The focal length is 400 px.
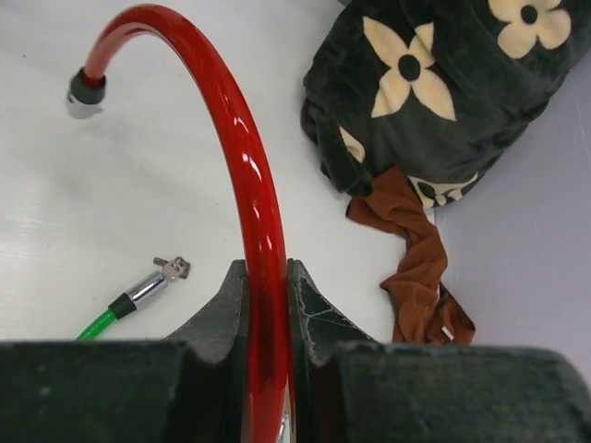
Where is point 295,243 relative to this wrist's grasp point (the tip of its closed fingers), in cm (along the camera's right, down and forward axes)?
(0.8, 1.2, 38.3)

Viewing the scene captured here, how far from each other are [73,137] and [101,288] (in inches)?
6.12

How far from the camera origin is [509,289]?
64.2cm

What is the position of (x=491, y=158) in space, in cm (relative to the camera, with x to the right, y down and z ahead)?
(30.7, -9.9, 63.9)

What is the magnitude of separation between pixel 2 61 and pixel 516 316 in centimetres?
73.6

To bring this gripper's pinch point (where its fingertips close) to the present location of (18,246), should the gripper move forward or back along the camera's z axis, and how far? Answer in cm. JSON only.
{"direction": "forward", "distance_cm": 19.3}

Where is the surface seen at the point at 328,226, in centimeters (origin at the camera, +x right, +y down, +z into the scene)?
(4.6, 0.7, 57.6)

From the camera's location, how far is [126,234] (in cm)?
40.1

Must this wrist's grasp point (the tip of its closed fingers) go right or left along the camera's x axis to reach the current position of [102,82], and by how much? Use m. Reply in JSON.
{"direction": "left", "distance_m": 0.128}

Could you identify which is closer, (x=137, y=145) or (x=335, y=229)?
(x=137, y=145)

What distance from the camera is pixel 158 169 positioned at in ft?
1.440

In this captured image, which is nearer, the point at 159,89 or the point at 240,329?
the point at 240,329

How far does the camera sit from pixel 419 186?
675 mm

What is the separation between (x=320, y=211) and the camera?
1.882 ft

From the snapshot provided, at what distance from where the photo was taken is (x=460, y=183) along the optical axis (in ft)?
2.154

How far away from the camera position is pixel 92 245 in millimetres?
379

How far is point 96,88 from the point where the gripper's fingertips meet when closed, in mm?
218

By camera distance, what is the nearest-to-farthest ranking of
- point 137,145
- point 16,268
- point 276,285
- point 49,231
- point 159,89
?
point 276,285 → point 16,268 → point 49,231 → point 137,145 → point 159,89

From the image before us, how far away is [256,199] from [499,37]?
0.520 m

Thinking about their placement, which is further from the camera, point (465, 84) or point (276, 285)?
point (465, 84)

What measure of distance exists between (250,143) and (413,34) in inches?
19.47

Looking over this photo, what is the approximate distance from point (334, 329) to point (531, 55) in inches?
22.47

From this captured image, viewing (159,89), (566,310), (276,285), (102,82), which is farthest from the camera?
(566,310)

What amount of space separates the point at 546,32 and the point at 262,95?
1.188 ft

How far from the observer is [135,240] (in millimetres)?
406

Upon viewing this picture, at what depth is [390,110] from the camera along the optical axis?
55.2 centimetres

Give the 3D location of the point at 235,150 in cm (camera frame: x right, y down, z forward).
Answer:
(-1.7, -2.0, 11.4)
